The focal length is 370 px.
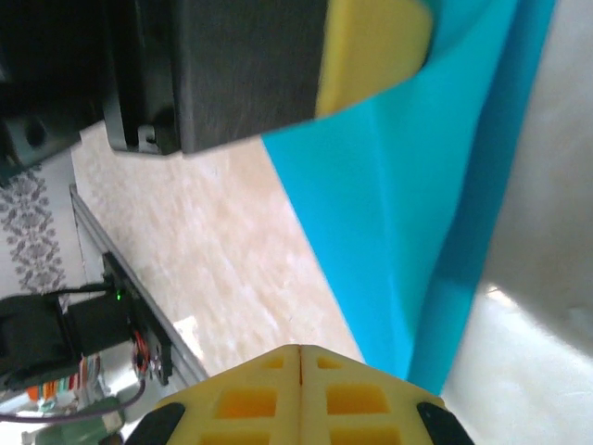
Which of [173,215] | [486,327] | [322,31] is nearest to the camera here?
[322,31]

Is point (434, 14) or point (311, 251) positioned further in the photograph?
point (311, 251)

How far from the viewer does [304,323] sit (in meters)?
0.176

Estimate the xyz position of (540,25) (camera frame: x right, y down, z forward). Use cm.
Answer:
(5.4, -4.4, 8.0)

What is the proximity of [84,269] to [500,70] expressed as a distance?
766mm

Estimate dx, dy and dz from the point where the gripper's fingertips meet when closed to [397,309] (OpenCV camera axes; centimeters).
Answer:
(3.5, -0.6, 3.5)

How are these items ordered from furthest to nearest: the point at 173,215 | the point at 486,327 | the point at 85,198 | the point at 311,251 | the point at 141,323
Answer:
the point at 85,198
the point at 141,323
the point at 173,215
the point at 311,251
the point at 486,327

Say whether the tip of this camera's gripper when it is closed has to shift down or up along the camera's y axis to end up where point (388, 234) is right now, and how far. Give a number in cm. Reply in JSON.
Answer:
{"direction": "up", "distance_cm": 3.3}

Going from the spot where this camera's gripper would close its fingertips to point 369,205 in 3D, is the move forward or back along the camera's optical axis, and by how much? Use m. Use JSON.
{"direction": "forward", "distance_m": 0.036}

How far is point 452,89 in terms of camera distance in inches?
3.81

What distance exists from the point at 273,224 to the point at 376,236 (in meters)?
0.062

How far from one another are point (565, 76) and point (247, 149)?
131mm

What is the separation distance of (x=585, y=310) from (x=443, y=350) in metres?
0.043

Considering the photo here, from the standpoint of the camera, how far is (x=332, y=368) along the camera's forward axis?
78 mm

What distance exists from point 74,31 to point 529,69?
0.100 m

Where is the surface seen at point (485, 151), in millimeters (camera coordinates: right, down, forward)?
(49, -20, 95)

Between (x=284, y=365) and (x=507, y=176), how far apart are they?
72 millimetres

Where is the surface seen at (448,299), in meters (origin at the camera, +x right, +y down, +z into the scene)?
(0.047, 0.023, 0.112)

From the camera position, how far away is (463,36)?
0.299 ft

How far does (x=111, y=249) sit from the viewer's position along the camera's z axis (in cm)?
47.0

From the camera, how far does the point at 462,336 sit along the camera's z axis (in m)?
0.112

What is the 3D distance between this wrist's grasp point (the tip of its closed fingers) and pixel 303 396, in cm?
2.8

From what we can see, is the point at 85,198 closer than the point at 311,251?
No

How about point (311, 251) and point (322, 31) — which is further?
point (311, 251)

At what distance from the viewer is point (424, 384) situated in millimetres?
124

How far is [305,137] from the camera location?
0.147 m

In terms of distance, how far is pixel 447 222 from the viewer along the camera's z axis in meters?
0.107
